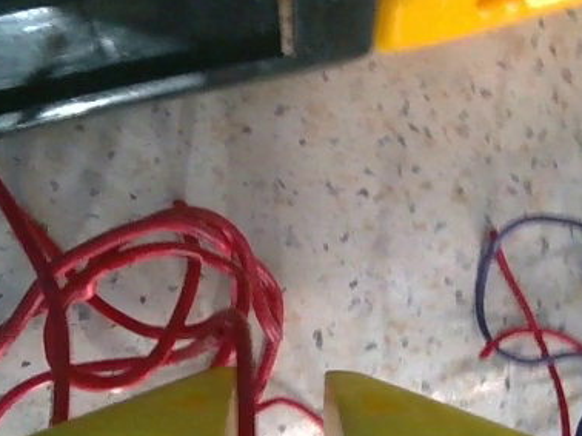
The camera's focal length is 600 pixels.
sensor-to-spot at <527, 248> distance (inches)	5.7
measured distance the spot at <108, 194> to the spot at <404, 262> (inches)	2.7
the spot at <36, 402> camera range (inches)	5.4
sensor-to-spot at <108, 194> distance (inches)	5.2
